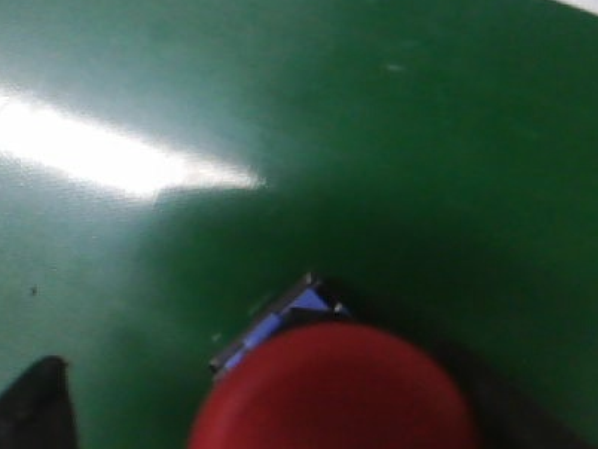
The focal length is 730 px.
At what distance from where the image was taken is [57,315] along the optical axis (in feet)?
0.54

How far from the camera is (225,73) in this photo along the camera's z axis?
6.58 inches

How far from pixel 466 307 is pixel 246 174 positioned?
0.06 m

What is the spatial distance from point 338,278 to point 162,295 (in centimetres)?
4.0

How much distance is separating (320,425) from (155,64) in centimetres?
10.5

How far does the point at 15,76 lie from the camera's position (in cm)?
16.3

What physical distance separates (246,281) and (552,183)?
2.90 inches

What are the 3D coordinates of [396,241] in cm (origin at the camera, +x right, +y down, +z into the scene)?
(2.2, 0.4, 17.1)

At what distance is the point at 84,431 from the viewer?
0.17 meters

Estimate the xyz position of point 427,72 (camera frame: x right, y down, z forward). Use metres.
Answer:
(0.029, -0.035, 0.171)

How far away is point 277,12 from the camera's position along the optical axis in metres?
0.17

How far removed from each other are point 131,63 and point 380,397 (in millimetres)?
107

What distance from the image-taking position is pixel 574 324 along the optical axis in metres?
0.17

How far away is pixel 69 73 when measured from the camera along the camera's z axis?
0.16m

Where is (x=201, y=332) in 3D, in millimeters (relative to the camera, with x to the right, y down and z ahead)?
(-22, 25, 167)

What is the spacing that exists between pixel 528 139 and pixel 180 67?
0.08m

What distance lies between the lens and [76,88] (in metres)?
0.16

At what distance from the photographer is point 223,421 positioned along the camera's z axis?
8.8 centimetres
